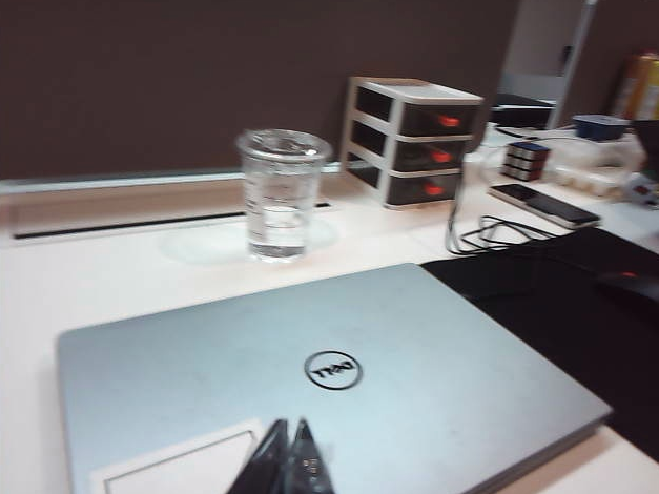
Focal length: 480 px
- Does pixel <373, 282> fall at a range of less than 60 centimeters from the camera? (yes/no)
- yes
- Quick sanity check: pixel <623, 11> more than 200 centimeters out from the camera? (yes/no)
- no
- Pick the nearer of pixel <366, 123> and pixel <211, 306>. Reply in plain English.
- The nearer one is pixel <211, 306>.
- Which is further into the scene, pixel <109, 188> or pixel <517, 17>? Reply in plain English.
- Pixel <517, 17> is deeper.
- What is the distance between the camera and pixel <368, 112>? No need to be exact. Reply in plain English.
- About 70 centimeters from the camera.
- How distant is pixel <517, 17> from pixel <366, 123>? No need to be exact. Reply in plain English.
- Roughly 36 centimeters in a straight line.
